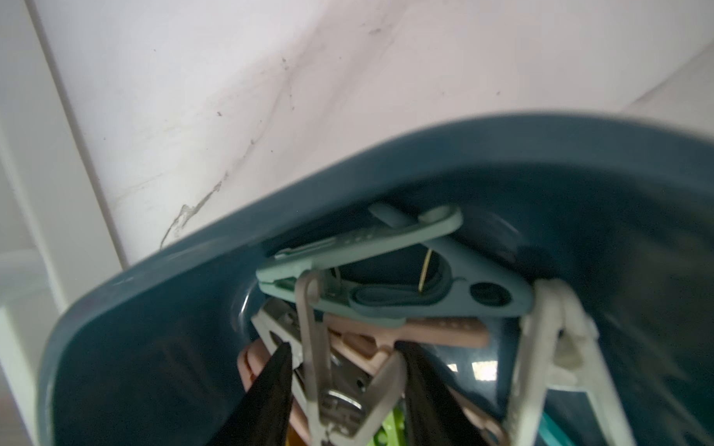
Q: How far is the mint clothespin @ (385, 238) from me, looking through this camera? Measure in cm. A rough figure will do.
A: 8
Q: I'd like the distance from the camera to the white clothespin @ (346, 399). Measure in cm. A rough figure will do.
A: 9
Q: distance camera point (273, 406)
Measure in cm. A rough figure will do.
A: 7
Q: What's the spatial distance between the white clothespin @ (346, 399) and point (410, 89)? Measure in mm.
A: 104
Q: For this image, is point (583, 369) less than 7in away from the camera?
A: yes
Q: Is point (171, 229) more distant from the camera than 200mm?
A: no
